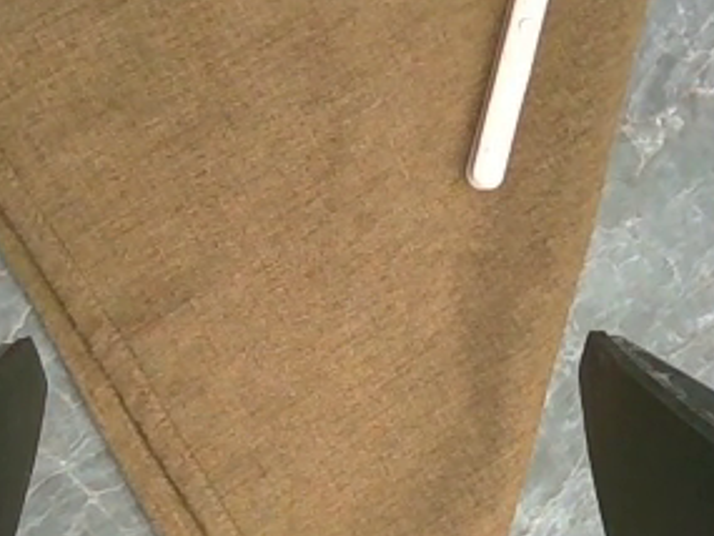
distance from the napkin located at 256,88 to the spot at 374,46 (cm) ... 4
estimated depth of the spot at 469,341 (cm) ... 35
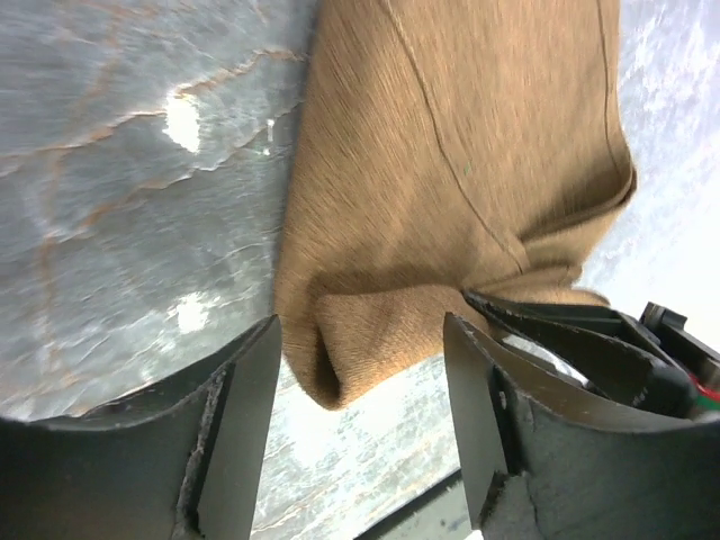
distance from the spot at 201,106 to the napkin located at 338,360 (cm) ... 10
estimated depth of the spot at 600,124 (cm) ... 28
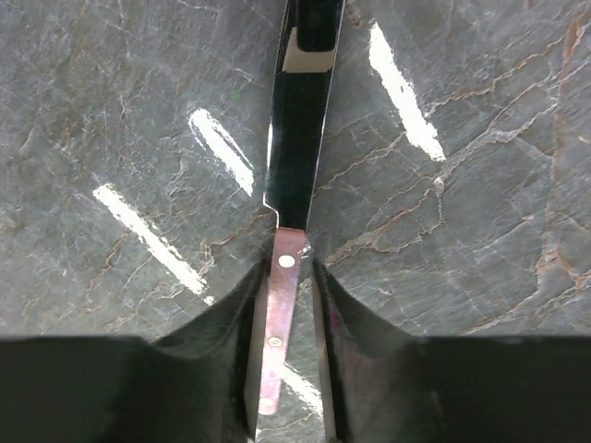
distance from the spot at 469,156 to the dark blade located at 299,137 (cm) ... 6
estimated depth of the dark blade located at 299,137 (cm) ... 12
